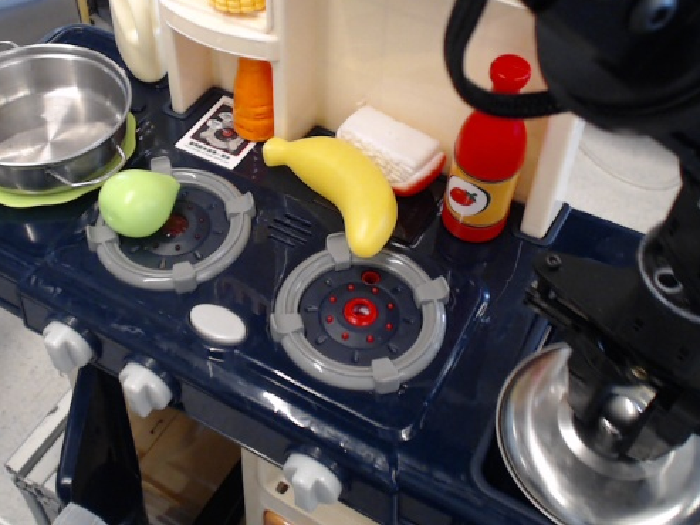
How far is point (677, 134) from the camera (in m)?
0.16
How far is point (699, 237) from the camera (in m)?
0.25
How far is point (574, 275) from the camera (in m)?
0.32
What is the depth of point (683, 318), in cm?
26.4
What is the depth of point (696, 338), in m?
0.28
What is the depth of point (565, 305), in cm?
33.6
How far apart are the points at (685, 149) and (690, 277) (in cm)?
8.5
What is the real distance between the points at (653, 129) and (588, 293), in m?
0.17
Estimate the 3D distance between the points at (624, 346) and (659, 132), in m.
0.18
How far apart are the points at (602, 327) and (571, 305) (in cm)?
2.4
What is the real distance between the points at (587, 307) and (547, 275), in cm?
1.8
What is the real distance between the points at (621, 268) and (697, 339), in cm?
5.0
